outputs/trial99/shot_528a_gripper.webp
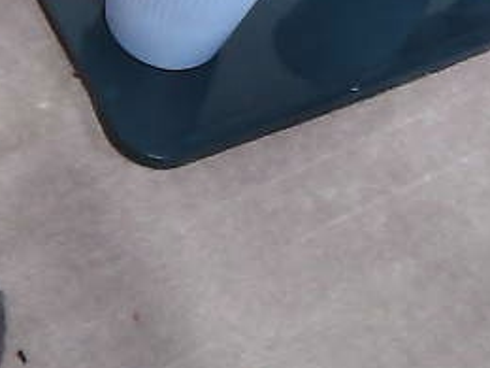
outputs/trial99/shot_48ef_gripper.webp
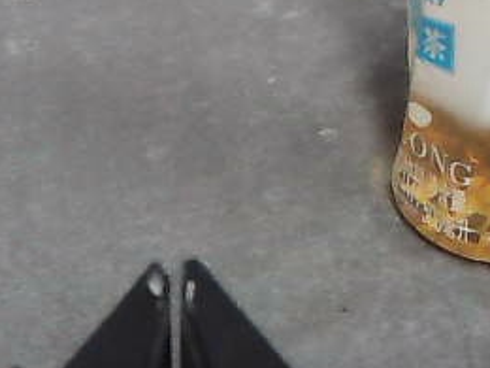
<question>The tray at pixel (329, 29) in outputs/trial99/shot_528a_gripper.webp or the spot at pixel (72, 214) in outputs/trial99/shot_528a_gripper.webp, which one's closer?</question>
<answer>the spot at pixel (72, 214) in outputs/trial99/shot_528a_gripper.webp</answer>
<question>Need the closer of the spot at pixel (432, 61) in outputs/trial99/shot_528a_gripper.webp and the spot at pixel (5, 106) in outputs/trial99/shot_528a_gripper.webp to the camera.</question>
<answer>the spot at pixel (5, 106) in outputs/trial99/shot_528a_gripper.webp</answer>
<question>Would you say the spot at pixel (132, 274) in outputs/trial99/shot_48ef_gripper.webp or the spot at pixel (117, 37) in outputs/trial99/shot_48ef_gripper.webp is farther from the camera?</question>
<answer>the spot at pixel (117, 37) in outputs/trial99/shot_48ef_gripper.webp</answer>
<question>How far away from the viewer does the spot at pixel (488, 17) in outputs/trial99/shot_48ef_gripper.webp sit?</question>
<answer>roughly 19.1 centimeters</answer>
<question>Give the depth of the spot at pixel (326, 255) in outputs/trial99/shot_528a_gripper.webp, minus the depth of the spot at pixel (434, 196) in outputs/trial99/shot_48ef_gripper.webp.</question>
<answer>10.2 centimeters</answer>
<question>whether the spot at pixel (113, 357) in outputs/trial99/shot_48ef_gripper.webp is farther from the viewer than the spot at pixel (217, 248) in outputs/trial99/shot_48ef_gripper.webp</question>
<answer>no</answer>
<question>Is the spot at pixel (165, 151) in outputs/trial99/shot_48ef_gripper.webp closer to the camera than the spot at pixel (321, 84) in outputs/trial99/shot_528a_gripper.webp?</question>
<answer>yes</answer>
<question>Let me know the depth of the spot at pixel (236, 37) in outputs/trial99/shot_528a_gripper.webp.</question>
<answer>roughly 40.5 centimeters</answer>
